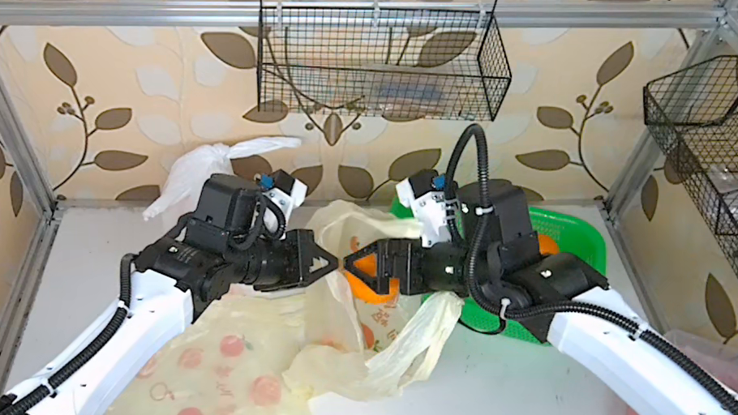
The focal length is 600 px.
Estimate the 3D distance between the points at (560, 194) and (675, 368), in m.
0.831
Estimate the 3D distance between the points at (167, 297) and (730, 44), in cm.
94.1
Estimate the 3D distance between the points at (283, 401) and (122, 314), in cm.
47.7
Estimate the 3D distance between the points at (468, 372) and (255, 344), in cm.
35.6
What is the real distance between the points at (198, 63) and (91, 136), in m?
0.271
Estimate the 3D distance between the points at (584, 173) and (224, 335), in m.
0.792
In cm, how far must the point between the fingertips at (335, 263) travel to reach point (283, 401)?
28.5
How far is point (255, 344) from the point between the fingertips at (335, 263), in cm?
28.6
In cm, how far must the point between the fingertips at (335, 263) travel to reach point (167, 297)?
29.3
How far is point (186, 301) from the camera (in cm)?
57.4
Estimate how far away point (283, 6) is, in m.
0.925
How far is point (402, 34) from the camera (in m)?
0.955
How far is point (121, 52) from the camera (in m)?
1.006
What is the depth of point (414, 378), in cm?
72.3
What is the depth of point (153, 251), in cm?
60.0
